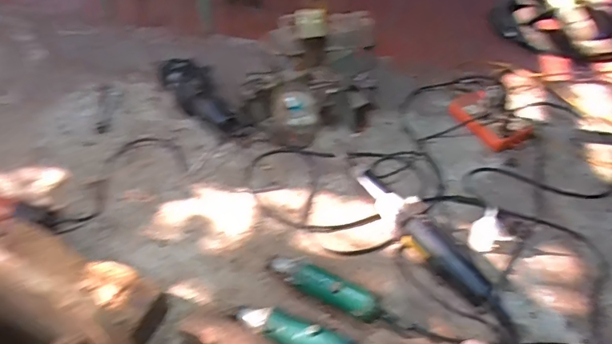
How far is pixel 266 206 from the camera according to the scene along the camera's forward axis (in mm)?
878

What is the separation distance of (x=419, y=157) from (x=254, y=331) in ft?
1.655

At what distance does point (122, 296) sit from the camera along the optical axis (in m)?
0.661

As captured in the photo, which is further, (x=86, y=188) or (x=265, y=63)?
(x=265, y=63)

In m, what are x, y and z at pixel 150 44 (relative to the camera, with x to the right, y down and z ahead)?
(-0.419, -0.344, 1.228)

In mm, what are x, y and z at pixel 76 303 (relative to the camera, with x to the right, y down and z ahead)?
(-244, 140, 484)

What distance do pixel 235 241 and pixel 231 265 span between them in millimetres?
53

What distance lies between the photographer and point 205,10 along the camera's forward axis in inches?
56.84

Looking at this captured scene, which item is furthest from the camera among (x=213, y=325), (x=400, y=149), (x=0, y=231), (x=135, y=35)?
(x=135, y=35)

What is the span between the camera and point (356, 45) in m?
1.085

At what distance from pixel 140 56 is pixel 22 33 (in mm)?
401

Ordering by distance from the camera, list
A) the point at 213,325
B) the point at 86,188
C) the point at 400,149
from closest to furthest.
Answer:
1. the point at 213,325
2. the point at 86,188
3. the point at 400,149

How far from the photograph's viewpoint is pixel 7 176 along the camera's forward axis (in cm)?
96.2

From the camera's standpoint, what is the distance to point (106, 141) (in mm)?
1028

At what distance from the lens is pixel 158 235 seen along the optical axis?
2.702 feet

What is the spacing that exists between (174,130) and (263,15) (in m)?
0.721

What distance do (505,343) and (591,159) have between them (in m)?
0.539

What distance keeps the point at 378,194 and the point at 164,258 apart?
402 mm

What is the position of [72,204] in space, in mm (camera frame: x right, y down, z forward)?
(-450, 63, 880)

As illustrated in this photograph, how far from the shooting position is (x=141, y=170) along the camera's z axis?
94.5 cm

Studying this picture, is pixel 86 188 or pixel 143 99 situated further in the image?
pixel 143 99

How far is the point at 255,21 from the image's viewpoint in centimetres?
160.2

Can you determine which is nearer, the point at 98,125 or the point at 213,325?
the point at 213,325
